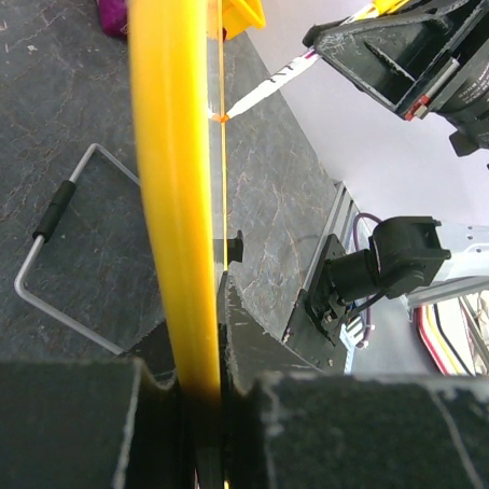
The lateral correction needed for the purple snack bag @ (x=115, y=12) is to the left.
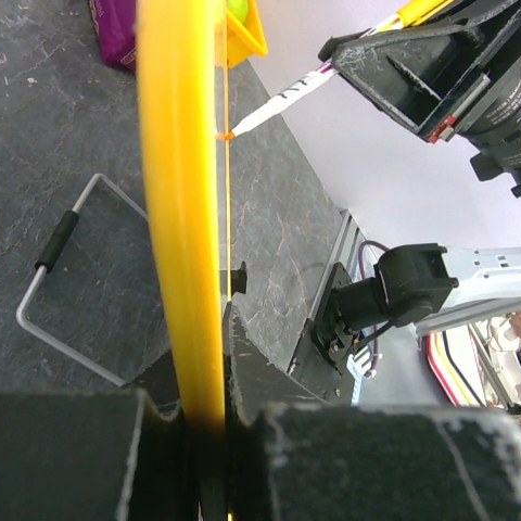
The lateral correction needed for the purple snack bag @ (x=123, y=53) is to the left.
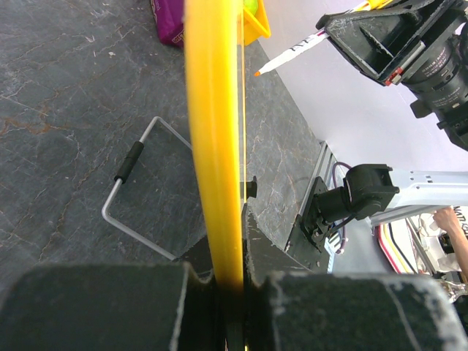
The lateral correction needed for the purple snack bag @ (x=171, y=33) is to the left.
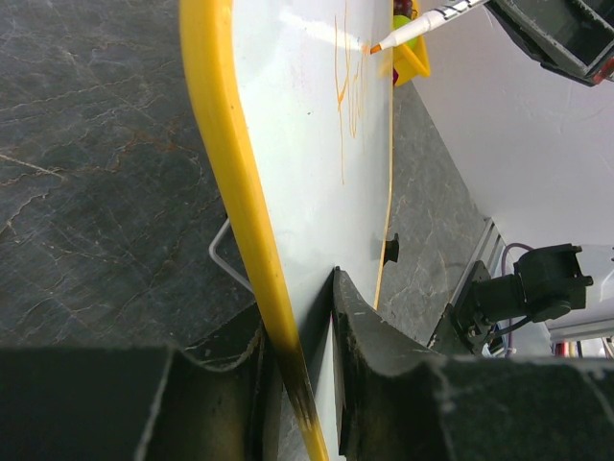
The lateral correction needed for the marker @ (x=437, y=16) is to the right.
